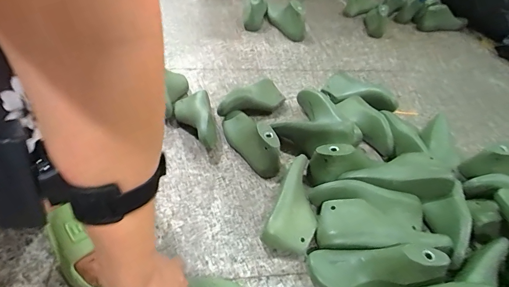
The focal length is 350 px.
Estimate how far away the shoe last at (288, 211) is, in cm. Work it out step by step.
Opposite edges: (306, 157), (269, 248)
Physical size ≈ 16.1 cm
Size in pixels = √((306 − 269)² + (248 − 157)²) = 98 px
Depth = focal length × physical size ÷ size in pixels = 350 × 16.1 ÷ 98 = 57.5 cm
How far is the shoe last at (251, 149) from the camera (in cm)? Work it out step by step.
Opposite edges: (226, 115), (279, 171)
Physical size ≈ 14.9 cm
Size in pixels = √((279 − 226)² + (171 − 115)²) = 77 px
Depth = focal length × physical size ÷ size in pixels = 350 × 14.9 ÷ 77 = 67.7 cm
